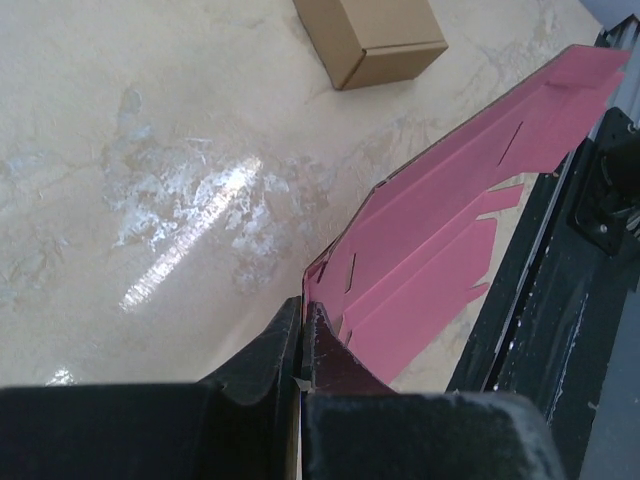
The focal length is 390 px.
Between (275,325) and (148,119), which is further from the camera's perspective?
(148,119)

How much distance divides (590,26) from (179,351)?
2.148 feet

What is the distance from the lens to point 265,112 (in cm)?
31.6

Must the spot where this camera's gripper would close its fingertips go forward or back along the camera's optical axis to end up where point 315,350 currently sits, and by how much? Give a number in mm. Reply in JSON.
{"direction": "back", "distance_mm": 55}

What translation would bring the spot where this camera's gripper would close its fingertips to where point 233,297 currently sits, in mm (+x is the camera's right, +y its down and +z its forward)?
(-57, 14, 126)

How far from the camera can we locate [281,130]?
12.51 inches

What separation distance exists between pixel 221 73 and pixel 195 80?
0.02 m

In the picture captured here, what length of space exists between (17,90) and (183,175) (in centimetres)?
11.5

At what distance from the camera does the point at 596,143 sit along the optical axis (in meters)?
0.46

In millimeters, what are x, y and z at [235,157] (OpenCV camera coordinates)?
(-70, -66, 298)

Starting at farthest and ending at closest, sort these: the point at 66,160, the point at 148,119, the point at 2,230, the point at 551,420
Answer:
the point at 551,420 → the point at 148,119 → the point at 66,160 → the point at 2,230

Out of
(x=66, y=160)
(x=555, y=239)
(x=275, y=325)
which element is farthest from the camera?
(x=555, y=239)

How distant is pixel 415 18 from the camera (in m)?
0.33

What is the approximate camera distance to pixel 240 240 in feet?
0.94

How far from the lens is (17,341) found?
223 mm

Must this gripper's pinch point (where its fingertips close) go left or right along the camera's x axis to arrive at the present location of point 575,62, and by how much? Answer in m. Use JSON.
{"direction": "right", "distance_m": 0.119}

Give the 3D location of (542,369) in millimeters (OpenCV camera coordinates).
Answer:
(199, 116, 356)

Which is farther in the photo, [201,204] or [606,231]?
[606,231]

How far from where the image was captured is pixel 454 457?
3.0 centimetres

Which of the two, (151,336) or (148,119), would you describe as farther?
(148,119)

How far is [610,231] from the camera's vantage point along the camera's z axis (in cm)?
42.9

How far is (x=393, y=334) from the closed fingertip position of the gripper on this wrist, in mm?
144

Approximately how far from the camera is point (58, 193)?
24.8cm

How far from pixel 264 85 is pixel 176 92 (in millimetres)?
71

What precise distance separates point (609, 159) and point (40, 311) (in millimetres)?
553

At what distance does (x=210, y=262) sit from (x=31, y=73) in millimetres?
173

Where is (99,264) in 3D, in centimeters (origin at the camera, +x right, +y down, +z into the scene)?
(-14.5, 1.4, 24.8)
